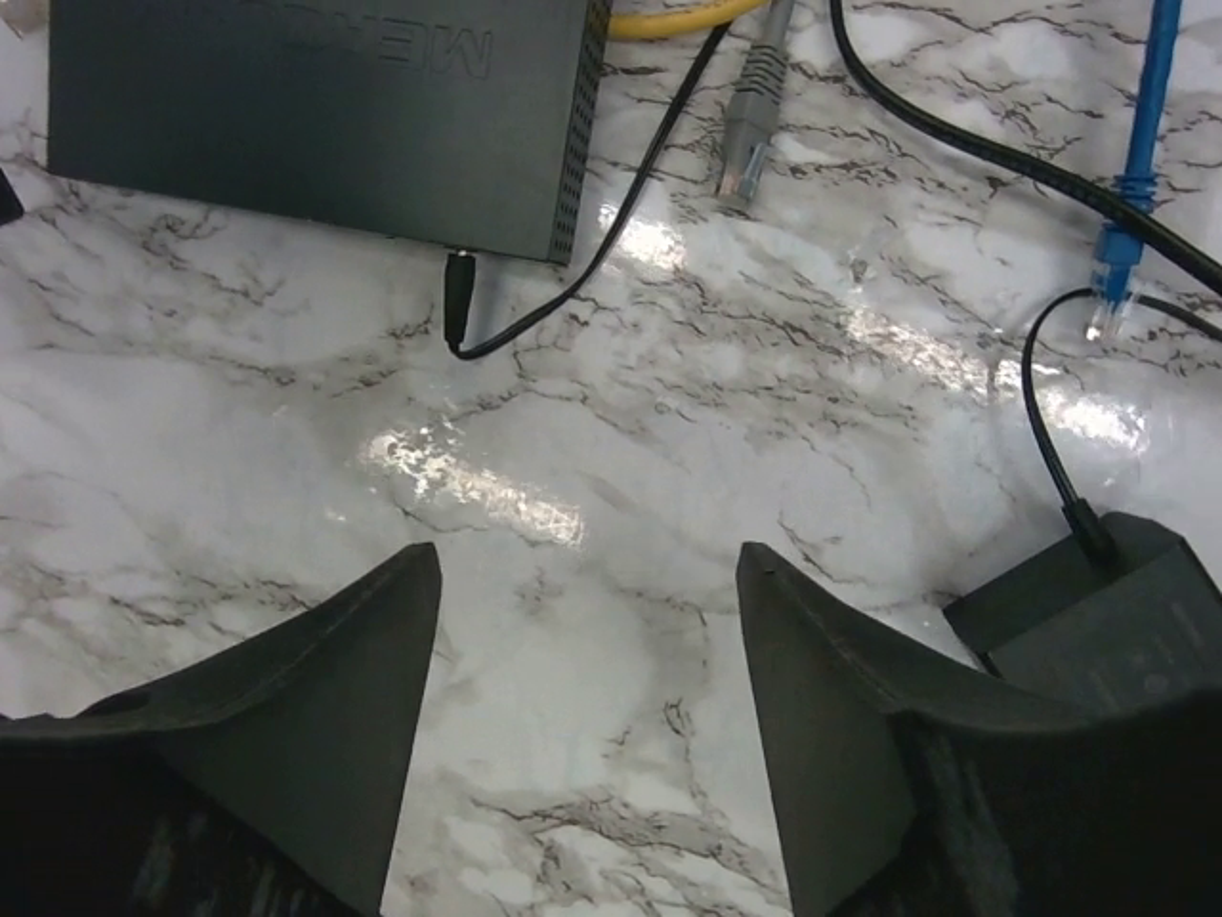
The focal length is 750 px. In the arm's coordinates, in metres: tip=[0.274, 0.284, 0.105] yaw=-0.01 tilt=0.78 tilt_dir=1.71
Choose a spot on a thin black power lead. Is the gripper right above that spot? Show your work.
Thin black power lead: at (461, 266)
Going straight down, the gripper lands at: (638, 495)
Gap right in the image ≈ -0.048 m
Gap up in the image ≈ 0.069 m
Image right, in the arm's axes = (cos(yaw), sin(yaw)) = (cos(-0.01), sin(-0.01)) = (1.000, -0.010)
Image up, in the arm's axes = (-sin(yaw), cos(yaw)) = (0.010, 1.000)
Move = gap right × image right + gap up × image up = -0.048 × (1.000, -0.010) + 0.069 × (0.010, 1.000) = (-0.047, 0.069) m
Target = tip + move = (0.274, 0.284) + (-0.047, 0.069) = (0.227, 0.353) m
Distance to move = √((-0.047)² + 0.069²) = 0.083 m
Lined up (within 0.02 m)? 0.083 ≥ 0.02, so no
